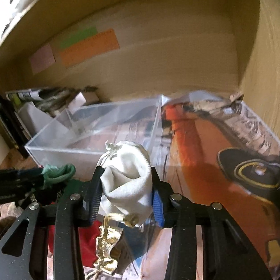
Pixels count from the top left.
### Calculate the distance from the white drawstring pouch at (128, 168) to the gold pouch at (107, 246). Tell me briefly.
Roughly 8.4 cm.

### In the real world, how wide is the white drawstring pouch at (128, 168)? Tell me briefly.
Looks like 3.7 cm.

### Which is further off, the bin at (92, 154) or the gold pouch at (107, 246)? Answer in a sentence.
The bin is the more distant one.

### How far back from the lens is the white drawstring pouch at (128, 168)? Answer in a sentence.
It's roughly 10.9 cm from the lens.

